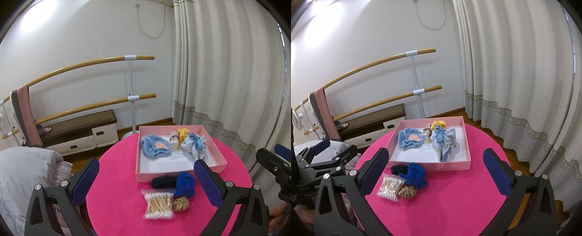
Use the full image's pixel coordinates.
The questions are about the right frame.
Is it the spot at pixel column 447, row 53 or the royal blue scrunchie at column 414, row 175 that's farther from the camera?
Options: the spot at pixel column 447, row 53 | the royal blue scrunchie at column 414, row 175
the spot at pixel column 447, row 53
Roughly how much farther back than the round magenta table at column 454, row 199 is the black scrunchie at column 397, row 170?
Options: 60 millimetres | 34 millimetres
60 millimetres
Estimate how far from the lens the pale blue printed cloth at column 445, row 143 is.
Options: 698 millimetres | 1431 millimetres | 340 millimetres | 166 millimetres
340 millimetres
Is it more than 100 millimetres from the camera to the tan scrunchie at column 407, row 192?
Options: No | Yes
Yes
